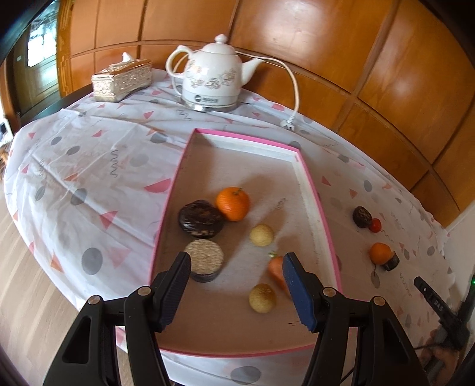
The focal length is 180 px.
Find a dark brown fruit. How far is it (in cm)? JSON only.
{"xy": [198, 217], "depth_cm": 17.5}
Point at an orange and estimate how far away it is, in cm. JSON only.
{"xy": [233, 202], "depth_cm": 19.2}
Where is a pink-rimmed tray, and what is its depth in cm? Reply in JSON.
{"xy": [215, 322], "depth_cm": 14.4}
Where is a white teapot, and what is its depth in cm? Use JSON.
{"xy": [215, 75], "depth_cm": 32.1}
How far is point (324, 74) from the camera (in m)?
0.35
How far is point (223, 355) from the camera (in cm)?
10.7
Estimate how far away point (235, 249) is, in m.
0.19
